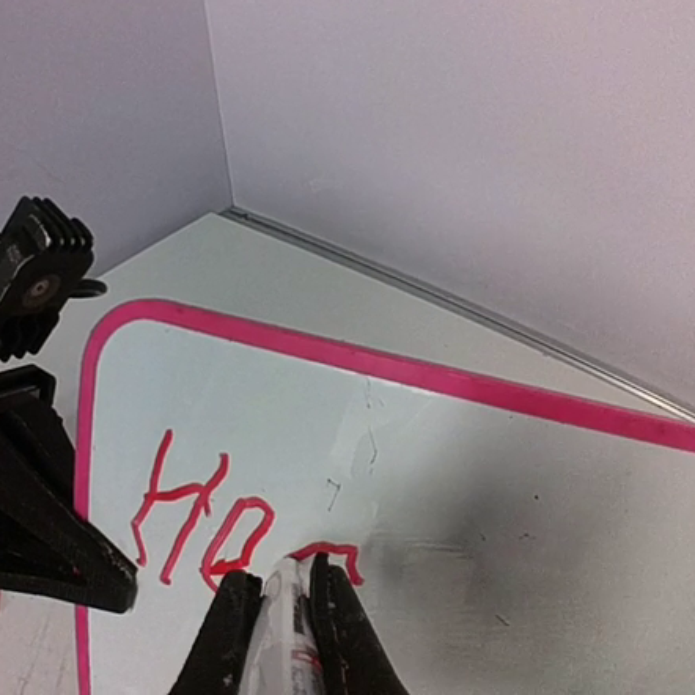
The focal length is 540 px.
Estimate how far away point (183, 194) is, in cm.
71.5
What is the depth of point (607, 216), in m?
0.41
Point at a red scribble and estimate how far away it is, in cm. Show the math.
Position in the image: (235, 514)
Opposite edges: (218, 532), (252, 553)
Span in the image = sqrt((252 - 218)**2 + (553 - 532)**2) = 40 px
True span ~ 1.1 cm
Distance from the camera = focal length * true span / span in the image = 540 * 1.1 / 40 = 14.8 cm
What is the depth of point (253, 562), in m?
0.14
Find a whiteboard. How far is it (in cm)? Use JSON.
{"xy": [538, 541], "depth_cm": 11.5}
